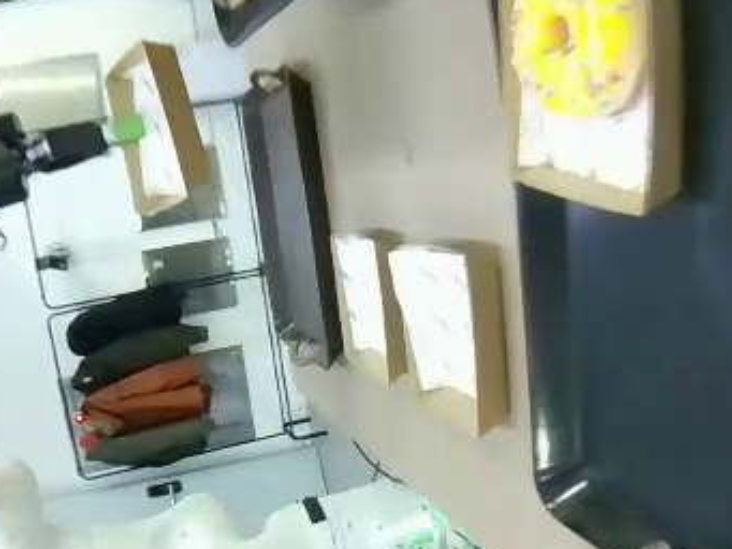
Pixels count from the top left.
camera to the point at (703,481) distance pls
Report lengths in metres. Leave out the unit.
0.38
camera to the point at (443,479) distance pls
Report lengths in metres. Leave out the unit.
0.74
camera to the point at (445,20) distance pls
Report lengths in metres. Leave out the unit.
0.59
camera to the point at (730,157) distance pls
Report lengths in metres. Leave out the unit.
0.34
